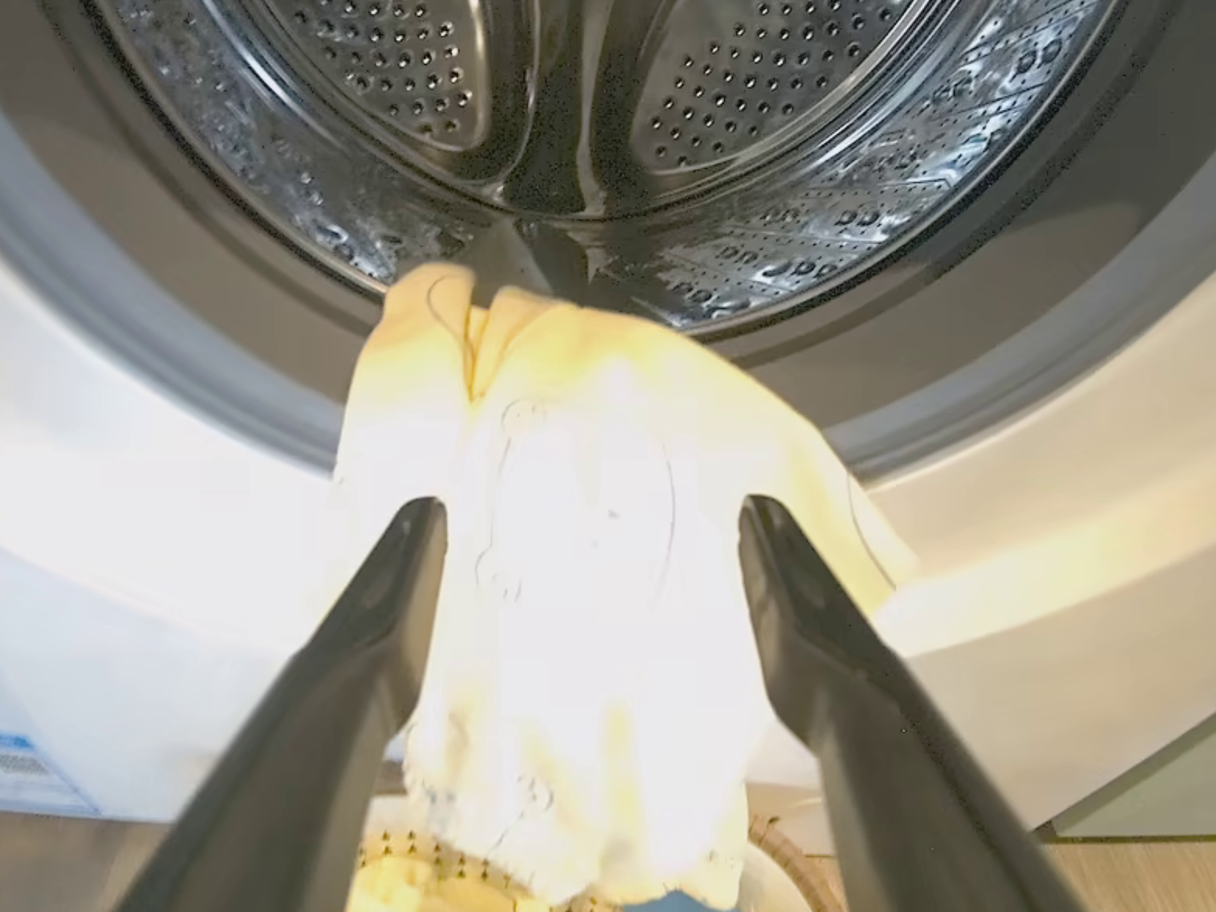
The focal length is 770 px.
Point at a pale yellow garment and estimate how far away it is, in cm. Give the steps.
Location: (545, 412)
Opposite edges: (437, 833), (695, 344)
Size in the image = sqrt((695 - 437)**2 + (833 - 344)**2) = 553 px
Real size ~ 16.8 cm
Depth = focal length * real size / size in the image = 770 * 16.8 / 553 = 23.4 cm
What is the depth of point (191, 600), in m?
0.262
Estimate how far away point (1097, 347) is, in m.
0.202
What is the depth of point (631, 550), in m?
0.219
